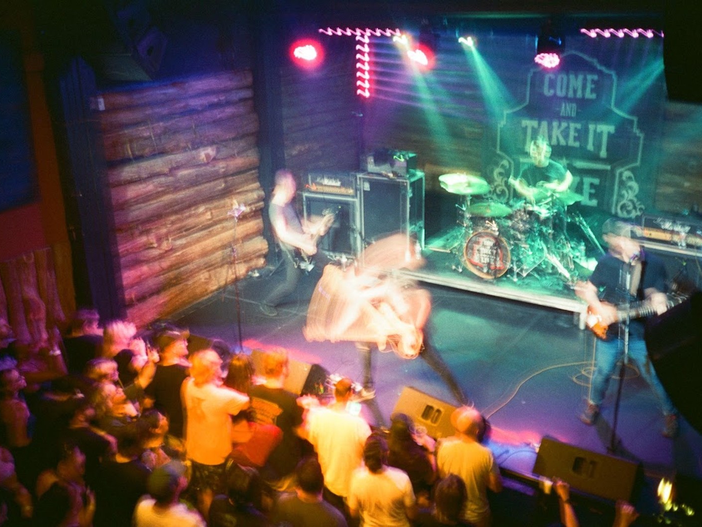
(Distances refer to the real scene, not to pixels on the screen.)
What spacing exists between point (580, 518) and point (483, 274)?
4.66 metres

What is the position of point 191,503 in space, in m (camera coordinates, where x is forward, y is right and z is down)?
(5.14, -1.18, 1.77)

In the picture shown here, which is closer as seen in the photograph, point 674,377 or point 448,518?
point 674,377

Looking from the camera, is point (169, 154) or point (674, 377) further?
point (169, 154)

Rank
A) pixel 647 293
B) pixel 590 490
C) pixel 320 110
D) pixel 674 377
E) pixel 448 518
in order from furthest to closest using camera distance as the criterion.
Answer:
pixel 320 110, pixel 647 293, pixel 590 490, pixel 448 518, pixel 674 377

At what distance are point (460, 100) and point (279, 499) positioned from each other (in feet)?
26.3

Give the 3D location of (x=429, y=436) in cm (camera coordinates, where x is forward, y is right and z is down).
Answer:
(511, 57, 126)

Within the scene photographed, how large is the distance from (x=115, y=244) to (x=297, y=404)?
12.4ft

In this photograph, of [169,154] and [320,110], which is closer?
[169,154]

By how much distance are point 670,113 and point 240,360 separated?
654cm

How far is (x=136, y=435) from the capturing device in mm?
4395

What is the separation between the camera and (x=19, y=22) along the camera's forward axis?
21.4 feet

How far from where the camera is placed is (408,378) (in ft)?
23.1

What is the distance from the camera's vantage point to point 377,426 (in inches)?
239

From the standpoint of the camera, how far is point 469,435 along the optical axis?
166 inches

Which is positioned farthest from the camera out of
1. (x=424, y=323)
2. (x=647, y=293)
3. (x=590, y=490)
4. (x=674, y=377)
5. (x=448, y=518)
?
(x=424, y=323)

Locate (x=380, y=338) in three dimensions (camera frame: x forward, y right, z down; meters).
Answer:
(6.34, 0.27, 0.68)

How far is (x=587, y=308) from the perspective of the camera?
7.21m

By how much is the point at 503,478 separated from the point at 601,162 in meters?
5.97

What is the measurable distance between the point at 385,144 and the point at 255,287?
11.9ft

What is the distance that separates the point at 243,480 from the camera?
3.82 m

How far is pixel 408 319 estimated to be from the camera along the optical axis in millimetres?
6471

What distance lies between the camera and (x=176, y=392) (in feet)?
18.2
